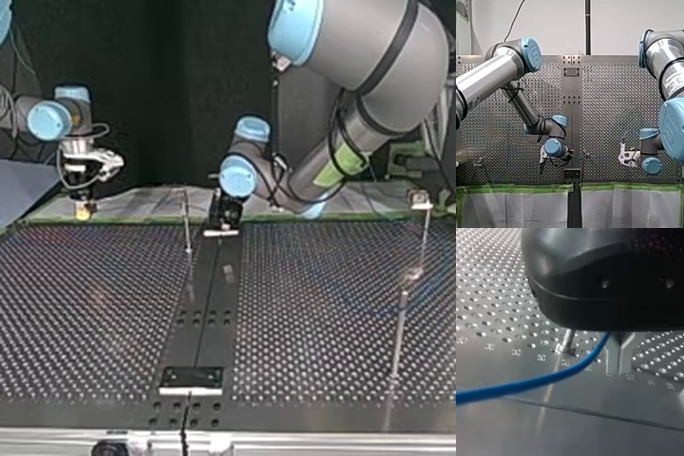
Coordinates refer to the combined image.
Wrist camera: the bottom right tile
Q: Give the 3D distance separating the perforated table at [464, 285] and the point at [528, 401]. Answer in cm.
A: Approximately 17.7 cm
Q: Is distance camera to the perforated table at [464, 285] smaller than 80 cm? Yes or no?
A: Yes
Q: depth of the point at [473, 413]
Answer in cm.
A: Approximately 16.8 cm
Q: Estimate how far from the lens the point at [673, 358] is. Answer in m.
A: Approximately 0.311 m
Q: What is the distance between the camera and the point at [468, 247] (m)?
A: Approximately 0.428 m
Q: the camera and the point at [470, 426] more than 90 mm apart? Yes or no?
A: Yes
